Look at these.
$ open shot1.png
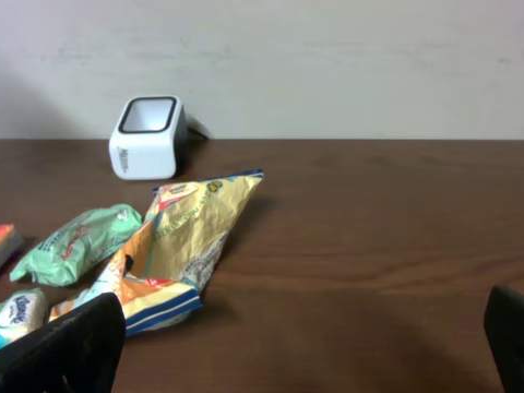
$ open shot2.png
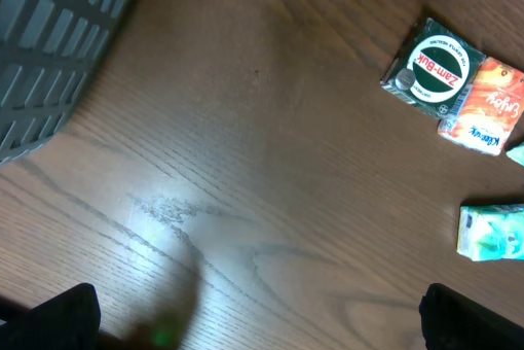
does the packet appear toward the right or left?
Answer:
right
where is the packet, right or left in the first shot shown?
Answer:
left
